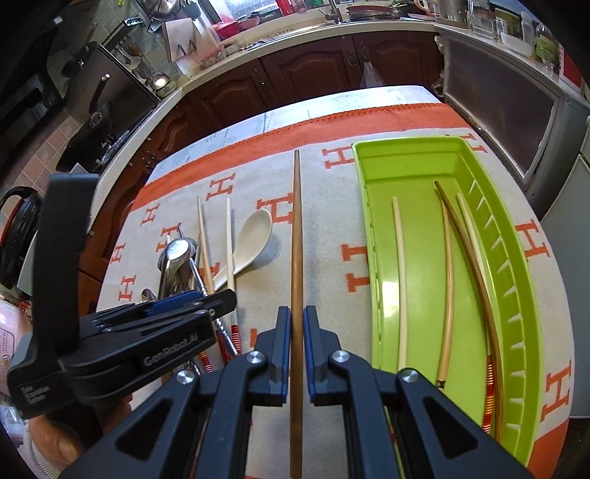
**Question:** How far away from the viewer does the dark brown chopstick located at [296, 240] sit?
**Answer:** about 148 mm

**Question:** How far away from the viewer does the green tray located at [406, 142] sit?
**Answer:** about 177 mm

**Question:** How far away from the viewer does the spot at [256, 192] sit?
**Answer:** about 270 mm

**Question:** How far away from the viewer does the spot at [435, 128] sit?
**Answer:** about 231 mm

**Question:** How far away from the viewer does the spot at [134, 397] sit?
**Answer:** about 186 mm

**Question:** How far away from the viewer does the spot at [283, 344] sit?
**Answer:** about 88 mm

